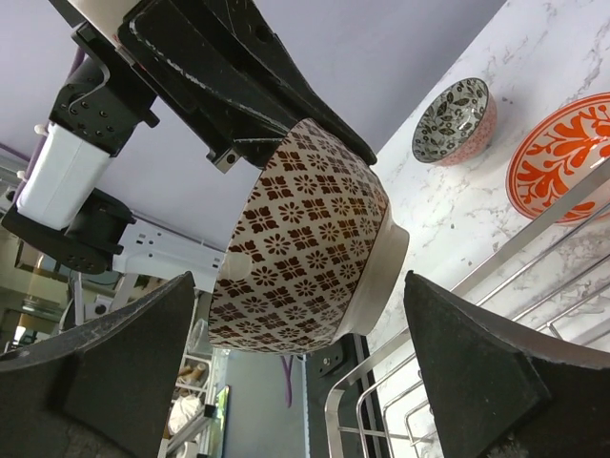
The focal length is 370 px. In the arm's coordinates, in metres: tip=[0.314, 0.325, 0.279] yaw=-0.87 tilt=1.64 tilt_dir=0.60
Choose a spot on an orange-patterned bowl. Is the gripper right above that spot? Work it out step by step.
Orange-patterned bowl: at (568, 143)
Where the gripper would land: right of the picture
Gap right in the picture ≈ 0.098 m, after correcting for the viewing angle (in raw pixels, the point is left of the landing spot)
Gap up in the picture ≈ 0.204 m
Picture right, in the arm's axes = (cos(yaw), sin(yaw)) = (cos(-0.87), sin(-0.87)) = (0.645, -0.764)
Picture up, in the arm's axes = (-sin(yaw), cos(yaw)) = (0.764, 0.645)
Move = gap right * picture right + gap up * picture up = 0.098 * (0.645, -0.764) + 0.204 * (0.764, 0.645) = (0.219, 0.057) m
Target = tip + move = (0.314, 0.325) + (0.219, 0.057) = (0.533, 0.382) m
Length of the move = sqrt(0.219^2 + 0.057^2) = 0.226 m
Lined up (within 0.02 m)? 0.226 >= 0.02, so no
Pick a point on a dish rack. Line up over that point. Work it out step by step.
Dish rack: at (598, 176)
Where the gripper would land: right of the picture
Gap right in the picture ≈ 0.095 m, after correcting for the viewing angle (in raw pixels, the point is left of the landing spot)
Gap up in the picture ≈ 0.090 m
Picture right, in the arm's axes = (cos(yaw), sin(yaw)) = (cos(-0.87), sin(-0.87)) = (0.645, -0.764)
Picture up, in the arm's axes = (-sin(yaw), cos(yaw)) = (0.764, 0.645)
Move = gap right * picture right + gap up * picture up = 0.095 * (0.645, -0.764) + 0.090 * (0.764, 0.645) = (0.130, -0.015) m
Target = tip + move = (0.314, 0.325) + (0.130, -0.015) = (0.444, 0.310) m
Length of the move = sqrt(0.130^2 + (-0.015)^2) = 0.131 m
Already lined up (within 0.02 m)? 0.131 >= 0.02, so no
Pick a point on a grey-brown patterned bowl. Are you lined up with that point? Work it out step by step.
Grey-brown patterned bowl: at (454, 131)
Where the gripper would land: right of the picture
Gap right in the picture ≈ 0.017 m, after correcting for the viewing angle (in raw pixels, the point is left of the landing spot)
Gap up in the picture ≈ 0.372 m
Picture right, in the arm's axes = (cos(yaw), sin(yaw)) = (cos(-0.87), sin(-0.87)) = (0.645, -0.764)
Picture up, in the arm's axes = (-sin(yaw), cos(yaw)) = (0.764, 0.645)
Move = gap right * picture right + gap up * picture up = 0.017 * (0.645, -0.764) + 0.372 * (0.764, 0.645) = (0.295, 0.227) m
Target = tip + move = (0.314, 0.325) + (0.295, 0.227) = (0.609, 0.552) m
Length of the move = sqrt(0.295^2 + 0.227^2) = 0.372 m
Lined up (within 0.02 m)? 0.372 >= 0.02, so no
